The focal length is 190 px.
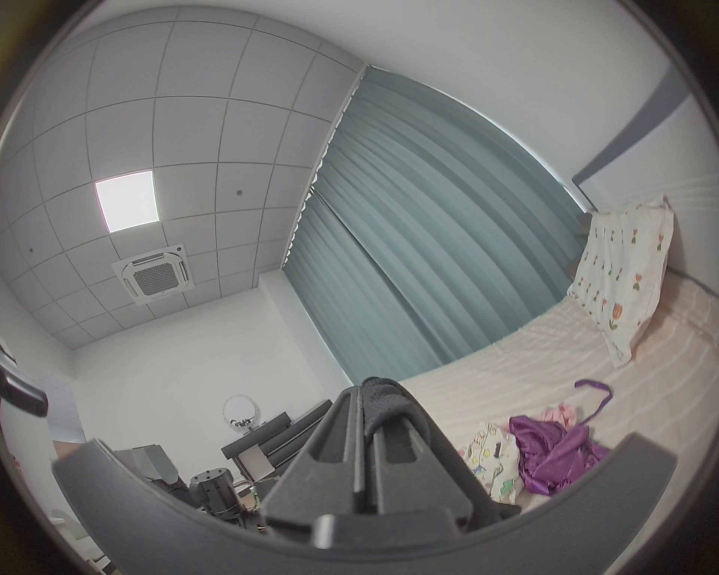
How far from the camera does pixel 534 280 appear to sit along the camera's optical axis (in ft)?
3.543

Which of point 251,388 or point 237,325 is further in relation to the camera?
point 237,325

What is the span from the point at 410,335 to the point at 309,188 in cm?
223.5

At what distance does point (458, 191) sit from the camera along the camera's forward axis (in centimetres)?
128.0

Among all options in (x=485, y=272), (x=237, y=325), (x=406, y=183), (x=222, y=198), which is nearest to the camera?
(x=485, y=272)

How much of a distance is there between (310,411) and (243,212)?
285.2cm

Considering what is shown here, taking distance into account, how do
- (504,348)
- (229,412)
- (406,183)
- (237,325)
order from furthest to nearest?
(237,325), (229,412), (406,183), (504,348)

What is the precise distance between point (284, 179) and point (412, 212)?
5.226 feet

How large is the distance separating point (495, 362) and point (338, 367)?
8.390ft

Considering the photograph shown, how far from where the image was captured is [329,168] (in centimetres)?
207.5

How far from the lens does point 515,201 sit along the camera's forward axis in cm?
103.6

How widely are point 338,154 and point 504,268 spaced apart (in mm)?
2019

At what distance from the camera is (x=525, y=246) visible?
1.070 meters

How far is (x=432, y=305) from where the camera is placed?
170.3 centimetres

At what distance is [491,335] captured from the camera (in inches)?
54.62

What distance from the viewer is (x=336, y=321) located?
2.795 m

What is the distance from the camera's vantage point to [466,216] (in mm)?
1298

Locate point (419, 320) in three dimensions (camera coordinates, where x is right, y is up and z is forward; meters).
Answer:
(0.594, -0.321, 1.856)

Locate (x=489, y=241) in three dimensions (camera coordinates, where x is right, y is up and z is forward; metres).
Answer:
(0.953, 0.336, 1.239)

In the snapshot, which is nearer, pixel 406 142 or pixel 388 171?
pixel 406 142

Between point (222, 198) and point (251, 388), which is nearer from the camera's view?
point (222, 198)

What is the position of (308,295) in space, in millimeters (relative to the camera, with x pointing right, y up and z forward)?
(-828, -123, 3122)

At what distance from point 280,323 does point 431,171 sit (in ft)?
9.863
